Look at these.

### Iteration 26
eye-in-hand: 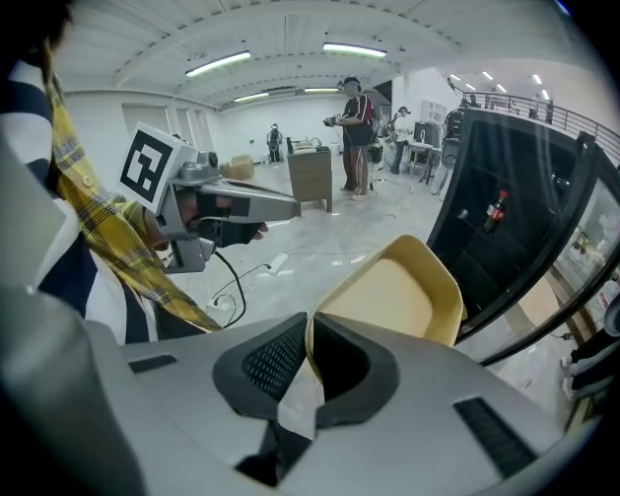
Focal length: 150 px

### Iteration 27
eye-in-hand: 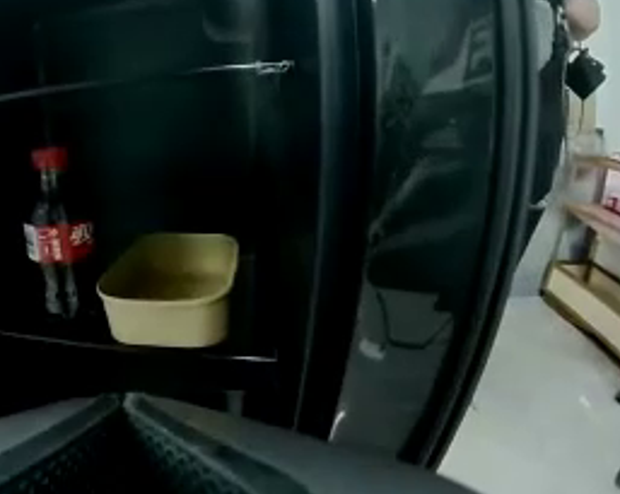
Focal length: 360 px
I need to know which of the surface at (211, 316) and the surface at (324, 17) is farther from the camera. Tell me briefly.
The surface at (211, 316) lies farther out.
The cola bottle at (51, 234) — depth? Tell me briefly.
The depth is 0.22m.
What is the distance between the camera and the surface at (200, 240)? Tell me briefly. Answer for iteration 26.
I'd estimate 0.14m.
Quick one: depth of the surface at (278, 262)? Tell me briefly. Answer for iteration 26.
Estimated at 1.20m.
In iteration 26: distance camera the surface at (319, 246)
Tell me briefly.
I'd say 1.30m.
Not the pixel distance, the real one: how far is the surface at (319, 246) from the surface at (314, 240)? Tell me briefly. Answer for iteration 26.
About 0.11m.
